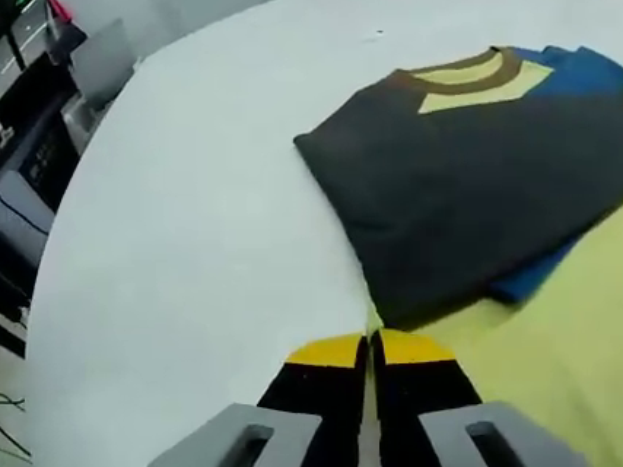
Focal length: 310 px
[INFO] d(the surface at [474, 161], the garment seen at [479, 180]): 1.6 centimetres
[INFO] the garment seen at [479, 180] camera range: 14.9 centimetres
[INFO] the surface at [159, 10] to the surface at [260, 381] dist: 252.1 centimetres
